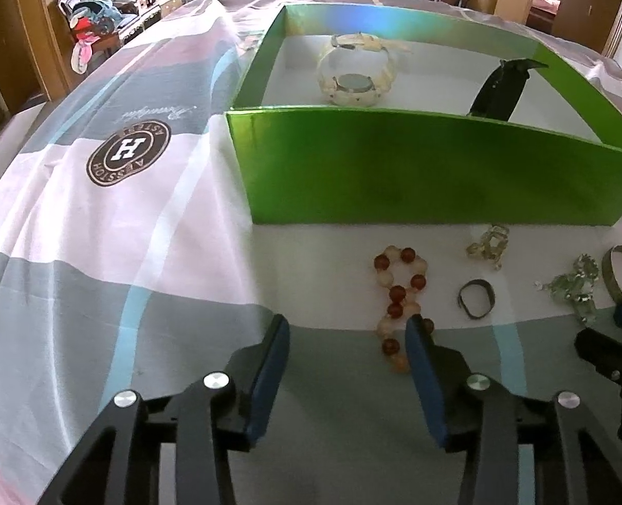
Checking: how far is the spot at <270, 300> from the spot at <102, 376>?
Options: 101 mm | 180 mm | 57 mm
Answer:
101 mm
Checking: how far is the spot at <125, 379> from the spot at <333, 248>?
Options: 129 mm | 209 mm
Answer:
129 mm
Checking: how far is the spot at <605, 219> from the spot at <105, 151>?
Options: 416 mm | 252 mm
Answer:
416 mm
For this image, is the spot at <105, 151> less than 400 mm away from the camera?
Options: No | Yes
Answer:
Yes
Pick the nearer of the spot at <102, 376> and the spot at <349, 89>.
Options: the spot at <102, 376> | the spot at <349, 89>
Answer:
the spot at <102, 376>
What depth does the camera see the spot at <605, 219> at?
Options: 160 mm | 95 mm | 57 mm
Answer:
160 mm
